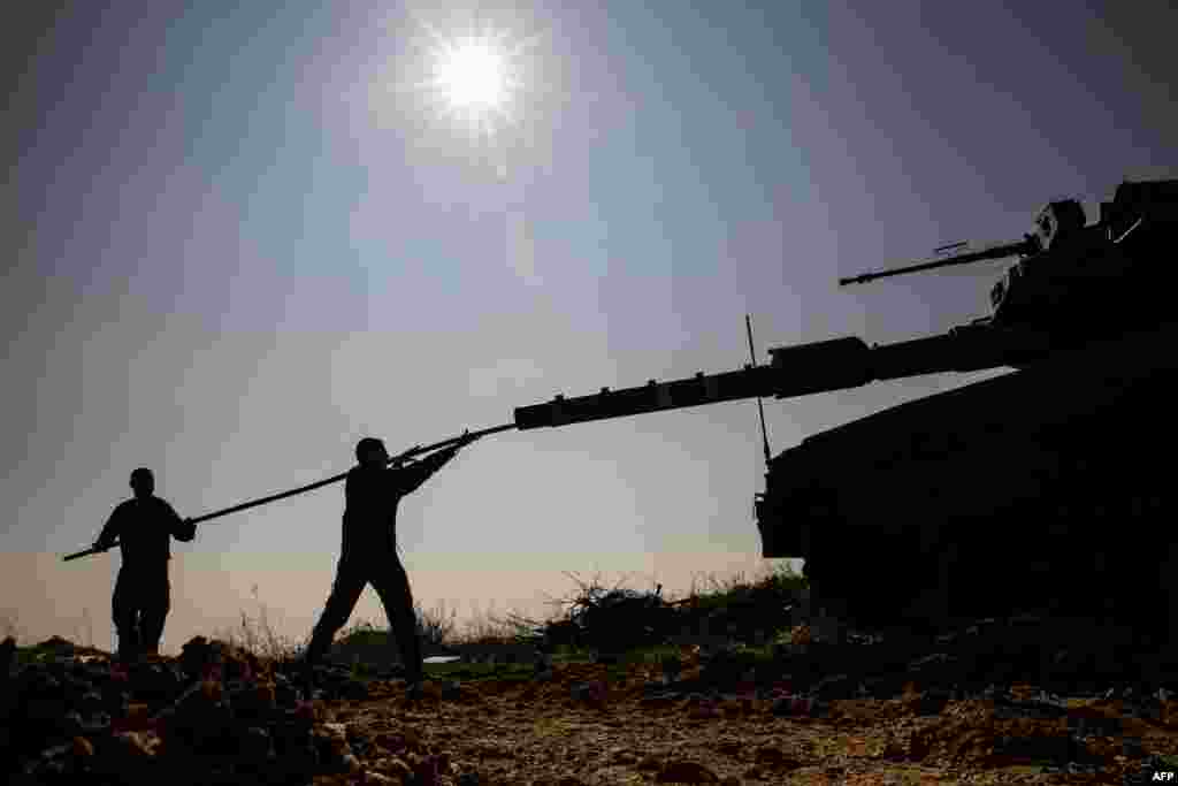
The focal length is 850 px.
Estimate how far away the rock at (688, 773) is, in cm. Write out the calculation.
Endpoints: (656, 776), (718, 778)
True span ≈ 30.6 cm
Span in pixels = √((718 − 656)² + (778 − 776)²) = 62 px
Distance from the camera = focal length × true span ÷ span in pixels = 850 × 30.6 ÷ 62 = 419.5 cm
